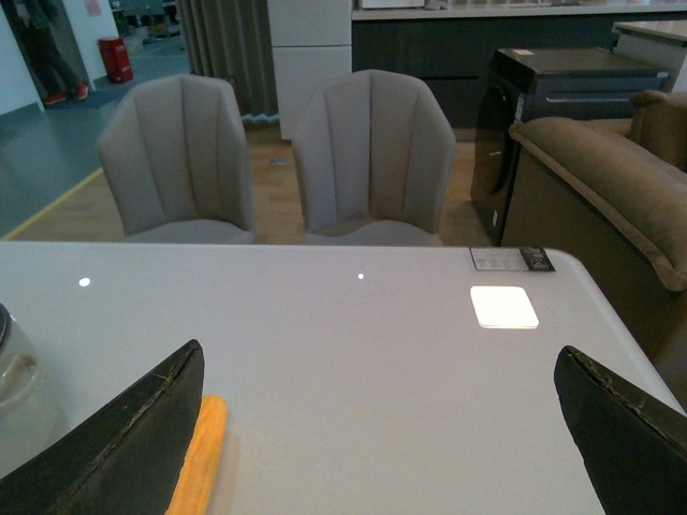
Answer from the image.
For this image, determine the depth of the point at (276, 390).
A) 527 mm B) 2425 mm C) 1131 mm D) 246 mm
A
For this image, determine the depth of the point at (404, 430).
A) 305 mm B) 483 mm
B
For this image, determine the depth of the point at (499, 311).
A) 662 mm B) 1946 mm C) 1135 mm
A
For this image, determine the depth of the point at (225, 131).
A) 1223 mm B) 1939 mm
A
For this image, determine the depth of the point at (212, 471).
A) 399 mm B) 265 mm
A
For this image, determine the depth of the point at (488, 461).
A) 884 mm B) 450 mm
B
How far does the camera sit from the point at (58, 470)?
A) 212 mm B) 62 mm C) 34 mm D) 115 mm
B
